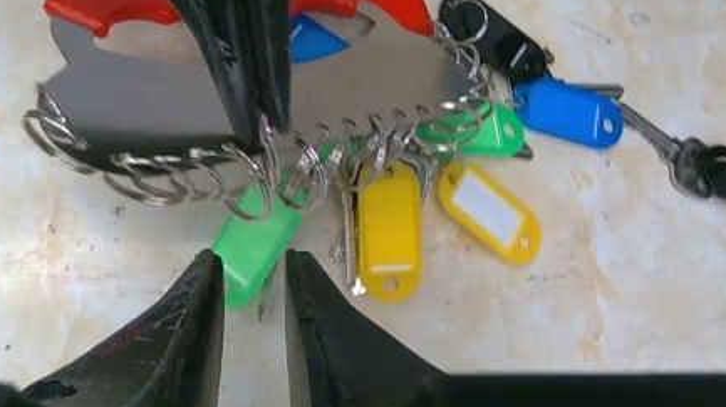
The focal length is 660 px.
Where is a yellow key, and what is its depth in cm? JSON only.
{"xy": [473, 200], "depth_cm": 24.2}
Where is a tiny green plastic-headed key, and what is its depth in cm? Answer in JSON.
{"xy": [500, 138], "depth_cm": 24.2}
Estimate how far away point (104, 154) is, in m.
0.153
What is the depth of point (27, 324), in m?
0.205
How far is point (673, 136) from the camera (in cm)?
27.1
